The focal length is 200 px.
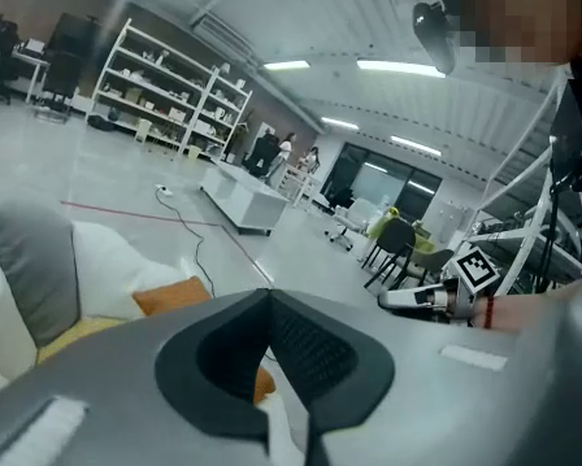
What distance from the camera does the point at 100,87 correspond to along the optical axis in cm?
183.2

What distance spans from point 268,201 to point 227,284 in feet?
2.92

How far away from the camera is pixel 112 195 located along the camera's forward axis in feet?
3.45

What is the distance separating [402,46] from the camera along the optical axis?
5.483 feet

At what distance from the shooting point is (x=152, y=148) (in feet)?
8.63

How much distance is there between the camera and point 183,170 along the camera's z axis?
2.46 metres

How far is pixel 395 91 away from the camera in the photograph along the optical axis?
273.2 centimetres

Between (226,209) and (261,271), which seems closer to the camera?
(261,271)

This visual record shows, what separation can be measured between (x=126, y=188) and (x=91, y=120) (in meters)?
2.46

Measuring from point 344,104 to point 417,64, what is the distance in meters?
2.90

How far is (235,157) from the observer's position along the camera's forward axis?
15.534 ft

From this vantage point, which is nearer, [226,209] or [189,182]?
[226,209]

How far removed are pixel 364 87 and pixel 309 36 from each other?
1.45 metres

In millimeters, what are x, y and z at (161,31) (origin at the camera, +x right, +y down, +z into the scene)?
(-2415, -3810, 2038)

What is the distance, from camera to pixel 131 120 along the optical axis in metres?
2.59

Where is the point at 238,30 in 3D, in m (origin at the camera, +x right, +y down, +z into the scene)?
(-0.897, -3.818, 2.432)

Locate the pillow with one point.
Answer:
[174, 295]

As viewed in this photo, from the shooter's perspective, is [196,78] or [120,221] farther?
[196,78]
